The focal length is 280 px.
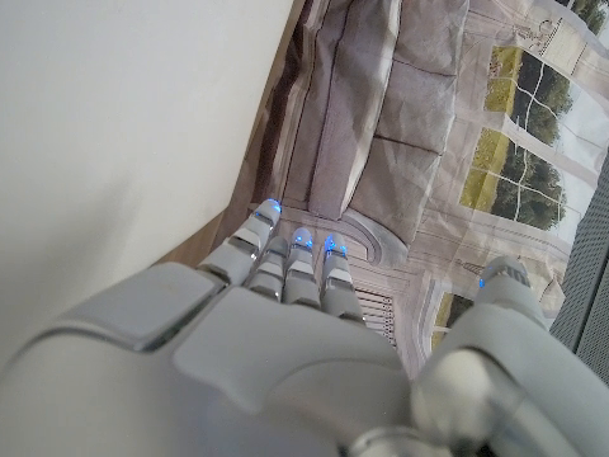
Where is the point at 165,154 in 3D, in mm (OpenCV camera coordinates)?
(-120, -60, 266)

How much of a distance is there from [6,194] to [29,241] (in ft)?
0.099

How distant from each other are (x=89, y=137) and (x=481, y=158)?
2.051 feet

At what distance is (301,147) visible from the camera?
582 millimetres

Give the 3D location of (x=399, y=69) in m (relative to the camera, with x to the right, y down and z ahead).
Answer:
(0.209, -0.322, 0.615)

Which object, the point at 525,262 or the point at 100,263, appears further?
the point at 525,262

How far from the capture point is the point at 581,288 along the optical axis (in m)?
1.197

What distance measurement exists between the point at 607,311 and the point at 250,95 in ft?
5.396

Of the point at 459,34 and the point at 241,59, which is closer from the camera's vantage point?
the point at 241,59

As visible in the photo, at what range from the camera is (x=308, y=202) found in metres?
0.565

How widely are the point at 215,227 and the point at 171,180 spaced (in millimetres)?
243

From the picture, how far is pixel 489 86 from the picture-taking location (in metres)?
0.577

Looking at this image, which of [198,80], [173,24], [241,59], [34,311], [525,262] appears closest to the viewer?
[34,311]

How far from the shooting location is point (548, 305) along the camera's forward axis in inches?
24.02

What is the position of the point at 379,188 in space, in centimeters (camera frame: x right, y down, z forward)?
(16.9, -8.1, 61.6)

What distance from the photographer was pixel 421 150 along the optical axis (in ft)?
1.899

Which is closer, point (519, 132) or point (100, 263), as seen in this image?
point (100, 263)

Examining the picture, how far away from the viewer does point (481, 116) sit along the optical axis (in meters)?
0.563

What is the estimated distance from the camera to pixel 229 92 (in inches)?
13.85

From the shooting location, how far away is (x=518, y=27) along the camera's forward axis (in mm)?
615

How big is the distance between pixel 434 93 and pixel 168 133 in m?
0.552

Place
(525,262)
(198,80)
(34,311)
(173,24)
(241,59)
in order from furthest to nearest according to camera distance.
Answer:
1. (525,262)
2. (241,59)
3. (198,80)
4. (173,24)
5. (34,311)

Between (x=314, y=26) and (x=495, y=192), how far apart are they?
1.668ft
